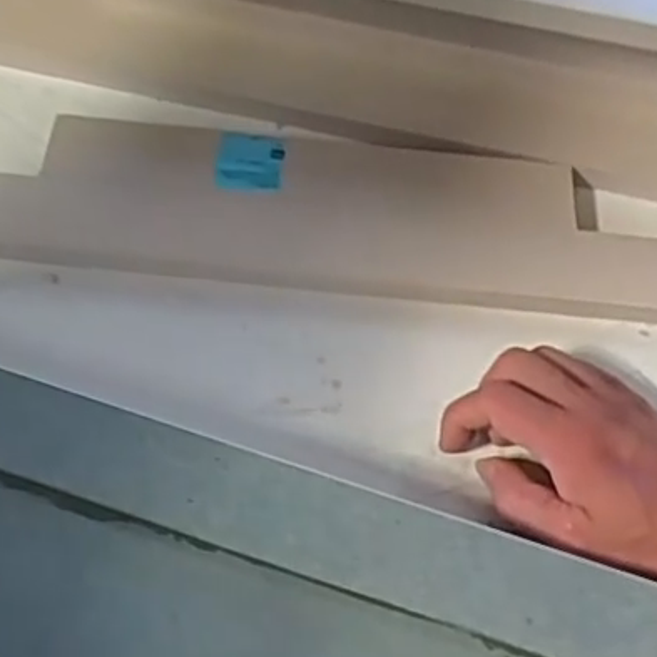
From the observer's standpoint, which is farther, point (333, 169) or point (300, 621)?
point (333, 169)

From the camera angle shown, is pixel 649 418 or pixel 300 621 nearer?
pixel 300 621

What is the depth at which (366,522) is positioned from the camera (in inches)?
17.00

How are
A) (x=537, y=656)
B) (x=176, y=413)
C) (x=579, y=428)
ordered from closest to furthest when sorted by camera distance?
(x=537, y=656), (x=579, y=428), (x=176, y=413)

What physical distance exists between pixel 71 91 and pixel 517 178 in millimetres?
286

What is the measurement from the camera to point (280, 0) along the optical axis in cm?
59.6

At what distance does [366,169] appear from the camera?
58.6 centimetres

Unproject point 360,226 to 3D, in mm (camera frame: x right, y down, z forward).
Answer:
(18, -60, 556)

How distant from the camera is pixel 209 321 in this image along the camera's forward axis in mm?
528

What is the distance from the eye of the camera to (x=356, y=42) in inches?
23.65

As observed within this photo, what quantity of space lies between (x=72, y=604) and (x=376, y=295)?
24.3 cm

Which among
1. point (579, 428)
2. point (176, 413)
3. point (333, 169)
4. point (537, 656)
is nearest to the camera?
point (537, 656)

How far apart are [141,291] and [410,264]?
0.155 metres

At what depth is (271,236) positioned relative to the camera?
0.541 meters

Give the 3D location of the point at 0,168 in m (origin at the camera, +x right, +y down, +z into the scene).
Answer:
(-0.200, -0.098, 0.566)

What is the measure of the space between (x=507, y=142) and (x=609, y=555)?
261 millimetres

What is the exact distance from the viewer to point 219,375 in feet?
1.681

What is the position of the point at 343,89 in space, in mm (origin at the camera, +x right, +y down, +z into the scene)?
(9, -149, 592)

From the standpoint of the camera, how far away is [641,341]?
1.815ft

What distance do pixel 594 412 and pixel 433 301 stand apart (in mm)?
120

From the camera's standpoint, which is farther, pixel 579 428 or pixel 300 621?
pixel 579 428

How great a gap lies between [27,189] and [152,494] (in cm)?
21.2

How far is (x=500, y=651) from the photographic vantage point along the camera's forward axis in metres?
0.413
